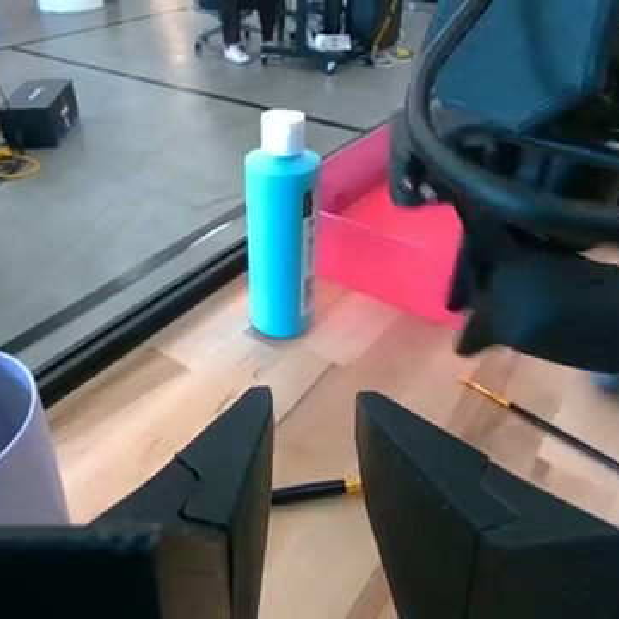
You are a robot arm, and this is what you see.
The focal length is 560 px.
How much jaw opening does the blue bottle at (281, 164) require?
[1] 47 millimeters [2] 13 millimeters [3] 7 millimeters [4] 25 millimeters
1
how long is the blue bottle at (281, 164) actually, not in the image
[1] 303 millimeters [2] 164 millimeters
2
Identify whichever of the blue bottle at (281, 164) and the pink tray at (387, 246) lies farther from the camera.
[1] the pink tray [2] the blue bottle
1
